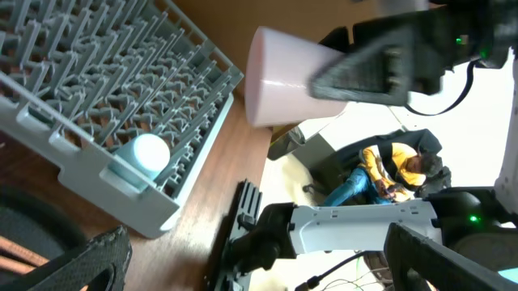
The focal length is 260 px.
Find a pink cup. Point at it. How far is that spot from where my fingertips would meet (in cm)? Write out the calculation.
Where the fingertips would meet: pixel (257, 238), depth ≈ 9.5 cm
Pink cup: pixel (286, 57), depth ≈ 19.6 cm
Forward = object depth − fingertip depth = 19.6 − 9.5 = 10.1 cm
Right of the fingertips ≈ 2.1 cm
Down from the fingertips ≈ -10.0 cm
Total distance = √(forward² + right² + down²) = √(10.1² + 2.1² + (-10.0)²) = 14.4 cm
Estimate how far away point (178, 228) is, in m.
0.46
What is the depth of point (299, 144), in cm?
264.4
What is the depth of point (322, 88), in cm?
20.1
